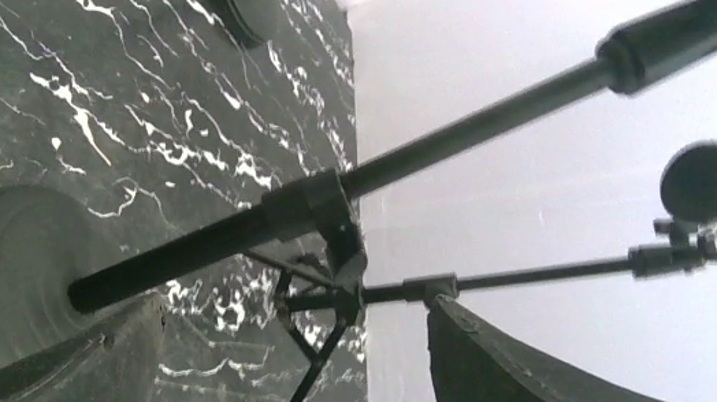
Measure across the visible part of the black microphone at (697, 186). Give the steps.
True size ≈ 3.8 cm
Endpoints: (697, 142), (697, 223)
Size in the image = 223 - 142 = 81 px
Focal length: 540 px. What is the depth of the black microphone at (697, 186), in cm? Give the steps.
Distance = focal length · true size / size in the image = 540 · 3.8 / 81 = 25.3 cm
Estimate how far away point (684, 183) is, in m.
0.246
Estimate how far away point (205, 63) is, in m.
0.437
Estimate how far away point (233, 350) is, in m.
0.407
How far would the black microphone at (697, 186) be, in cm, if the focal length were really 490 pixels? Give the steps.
Distance = focal length · true size / size in the image = 490 · 3.8 / 81 = 23.0 cm
